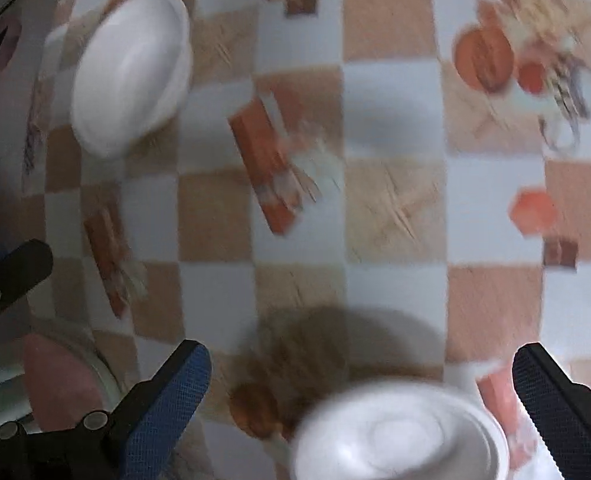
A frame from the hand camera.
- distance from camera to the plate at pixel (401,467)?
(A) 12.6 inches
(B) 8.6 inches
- B
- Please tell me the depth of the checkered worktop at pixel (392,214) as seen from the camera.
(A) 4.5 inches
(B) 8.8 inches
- B
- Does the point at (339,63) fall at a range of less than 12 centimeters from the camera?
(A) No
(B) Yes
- A
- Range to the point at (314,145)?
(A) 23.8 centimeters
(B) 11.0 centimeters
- A
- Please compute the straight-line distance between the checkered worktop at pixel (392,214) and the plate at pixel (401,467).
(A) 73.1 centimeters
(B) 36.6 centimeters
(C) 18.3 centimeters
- C
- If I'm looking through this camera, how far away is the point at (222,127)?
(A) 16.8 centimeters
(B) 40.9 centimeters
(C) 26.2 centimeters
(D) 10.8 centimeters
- C
